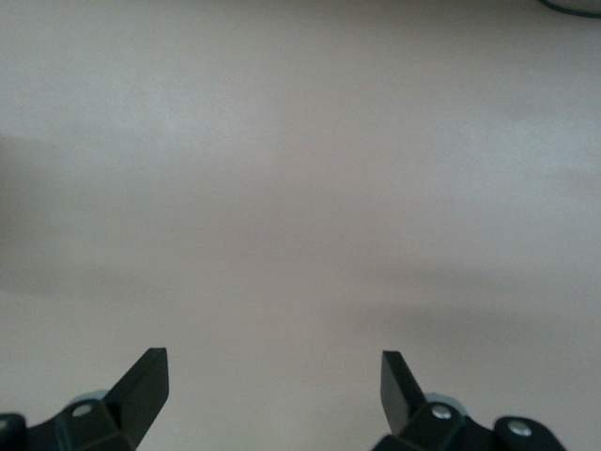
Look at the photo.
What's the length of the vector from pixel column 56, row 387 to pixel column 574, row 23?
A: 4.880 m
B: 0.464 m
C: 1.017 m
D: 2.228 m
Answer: C: 1.017 m
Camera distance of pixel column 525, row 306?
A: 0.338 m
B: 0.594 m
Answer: B: 0.594 m
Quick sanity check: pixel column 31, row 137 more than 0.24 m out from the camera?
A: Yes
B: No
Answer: A: Yes
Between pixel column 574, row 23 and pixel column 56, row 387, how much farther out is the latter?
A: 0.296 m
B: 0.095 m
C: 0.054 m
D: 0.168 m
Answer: B: 0.095 m
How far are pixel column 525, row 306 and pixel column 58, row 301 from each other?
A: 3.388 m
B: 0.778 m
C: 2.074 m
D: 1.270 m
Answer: B: 0.778 m
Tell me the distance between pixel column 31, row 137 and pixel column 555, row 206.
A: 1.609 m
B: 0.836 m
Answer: B: 0.836 m
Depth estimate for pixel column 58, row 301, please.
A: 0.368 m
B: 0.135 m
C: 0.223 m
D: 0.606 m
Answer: D: 0.606 m
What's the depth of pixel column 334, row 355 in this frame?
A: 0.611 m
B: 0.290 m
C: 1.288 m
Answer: A: 0.611 m
